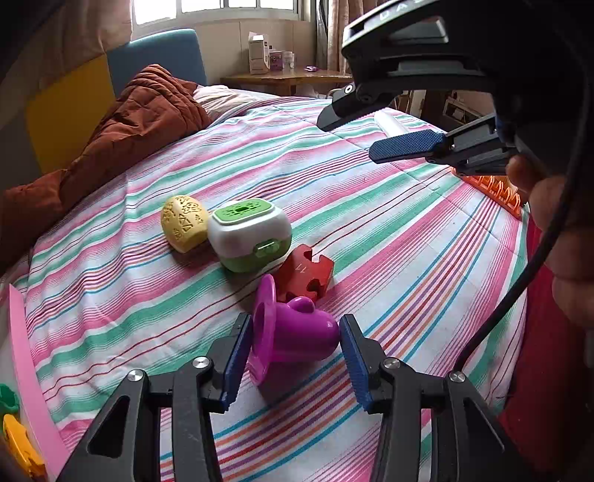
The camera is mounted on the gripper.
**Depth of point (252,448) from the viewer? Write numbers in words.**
nine centimetres

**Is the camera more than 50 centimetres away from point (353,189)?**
no

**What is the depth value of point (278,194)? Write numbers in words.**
twenty-three centimetres

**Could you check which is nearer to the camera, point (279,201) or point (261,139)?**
point (279,201)

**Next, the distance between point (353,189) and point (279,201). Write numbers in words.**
eight centimetres

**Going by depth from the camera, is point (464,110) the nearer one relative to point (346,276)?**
no

